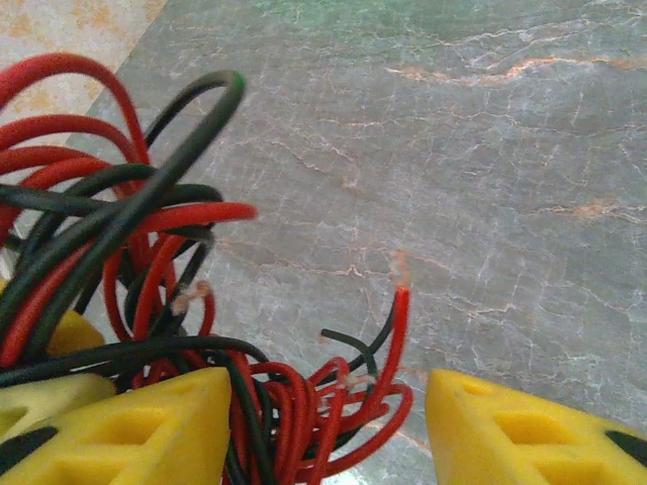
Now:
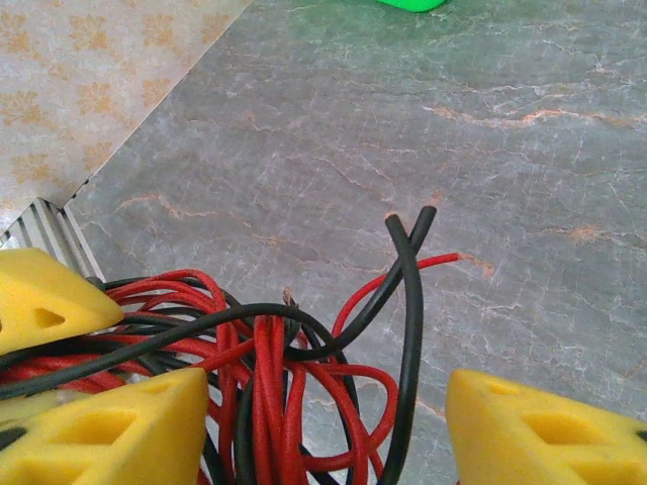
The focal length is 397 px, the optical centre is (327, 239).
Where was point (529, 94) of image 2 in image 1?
[513, 41]
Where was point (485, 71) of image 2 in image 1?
[459, 18]
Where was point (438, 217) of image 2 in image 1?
[411, 203]
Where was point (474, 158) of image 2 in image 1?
[450, 126]
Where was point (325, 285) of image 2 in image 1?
[284, 292]
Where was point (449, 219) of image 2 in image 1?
[424, 204]
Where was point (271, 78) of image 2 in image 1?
[217, 52]
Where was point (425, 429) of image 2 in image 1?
[406, 467]
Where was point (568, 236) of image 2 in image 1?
[571, 216]
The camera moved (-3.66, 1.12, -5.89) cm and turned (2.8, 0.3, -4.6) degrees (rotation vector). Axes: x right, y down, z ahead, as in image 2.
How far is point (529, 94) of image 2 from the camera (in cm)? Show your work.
In image 1: (513, 41)
Lens distortion: small
Without the rotation = (513, 41) rotated by (-2.8, -0.3, 4.6) degrees = (521, 80)
Disparity in y = 80 − 94 = -14 px
Pixels from centre = 80 − 239 = -159 px
Depth = (focal length × move down − pixels from centre × move ahead) ÷ disparity = (397 × 1.12 − (-159) × (-5.89)) ÷ (-14) = (444.64 − 936.51) ÷ (-14) = -491.87 ÷ (-14) = 35.1 cm
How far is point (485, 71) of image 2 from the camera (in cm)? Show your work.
In image 1: (459, 18)
Lens distortion: small
Without the rotation = (459, 18) rotated by (-2.8, -0.3, 4.6) degrees = (470, 54)
Disparity in y = 54 − 71 = -17 px
Pixels from centre = 54 − 239 = -185 px
Depth = (focal length × move down − pixels from centre × move ahead) ÷ disparity = (397 × 1.12 − (-185) × (-5.89)) ÷ (-17) = (444.64 − 1089.65) ÷ (-17) = -645.01 ÷ (-17) = 37.9 cm
